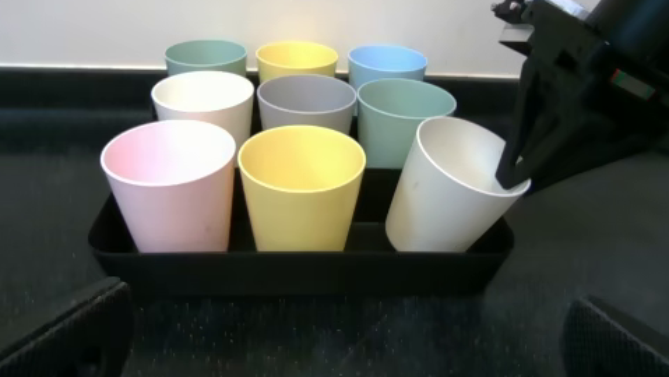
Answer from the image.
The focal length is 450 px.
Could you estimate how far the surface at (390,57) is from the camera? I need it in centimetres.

44.4cm.

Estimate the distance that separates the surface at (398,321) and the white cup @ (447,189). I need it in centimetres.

8.9cm.

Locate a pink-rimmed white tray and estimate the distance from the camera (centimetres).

Not visible.

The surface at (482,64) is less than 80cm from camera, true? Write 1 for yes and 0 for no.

1

